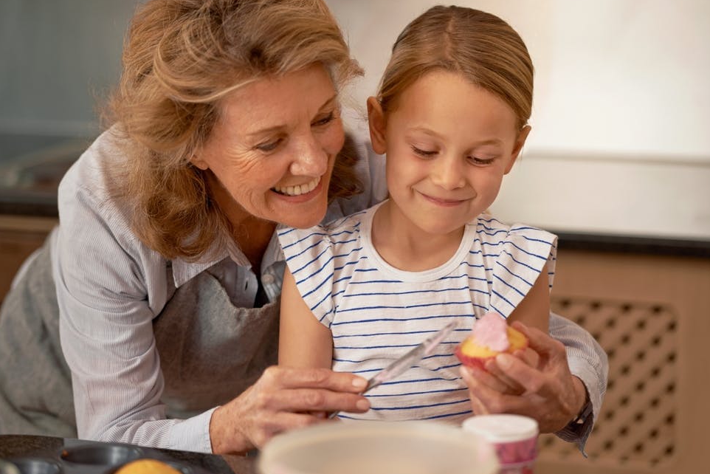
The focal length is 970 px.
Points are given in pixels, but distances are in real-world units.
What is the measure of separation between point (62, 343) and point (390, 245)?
56 cm

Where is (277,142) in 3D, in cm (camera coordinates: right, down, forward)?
(-11, -13, 131)

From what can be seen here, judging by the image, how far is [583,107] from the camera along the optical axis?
9.49 ft

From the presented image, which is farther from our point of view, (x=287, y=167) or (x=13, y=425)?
(x=13, y=425)

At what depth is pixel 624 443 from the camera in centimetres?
251

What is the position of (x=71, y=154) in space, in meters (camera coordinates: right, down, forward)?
(-0.87, -0.25, 3.00)

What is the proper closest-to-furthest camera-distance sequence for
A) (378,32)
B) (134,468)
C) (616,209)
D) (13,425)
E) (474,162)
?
(134,468) < (474,162) < (13,425) < (616,209) < (378,32)

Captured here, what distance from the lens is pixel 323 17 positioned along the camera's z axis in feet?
4.48

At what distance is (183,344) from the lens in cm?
165

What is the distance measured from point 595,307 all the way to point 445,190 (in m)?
1.28

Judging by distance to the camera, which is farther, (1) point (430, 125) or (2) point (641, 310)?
(2) point (641, 310)

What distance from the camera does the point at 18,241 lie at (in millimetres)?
2500

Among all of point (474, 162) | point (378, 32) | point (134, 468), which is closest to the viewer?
point (134, 468)

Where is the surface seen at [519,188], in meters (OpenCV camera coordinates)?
(0.45, -0.13, 2.65)

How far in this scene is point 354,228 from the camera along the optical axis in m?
1.45

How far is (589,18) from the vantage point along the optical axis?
2837 mm

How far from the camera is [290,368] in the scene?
4.00 feet

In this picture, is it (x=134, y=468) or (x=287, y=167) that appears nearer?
(x=134, y=468)

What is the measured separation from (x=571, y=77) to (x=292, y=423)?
76.7 inches

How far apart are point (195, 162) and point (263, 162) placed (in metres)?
0.16

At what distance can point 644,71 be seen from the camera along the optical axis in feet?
9.31

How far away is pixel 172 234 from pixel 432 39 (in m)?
0.50

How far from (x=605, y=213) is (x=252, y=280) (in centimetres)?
118
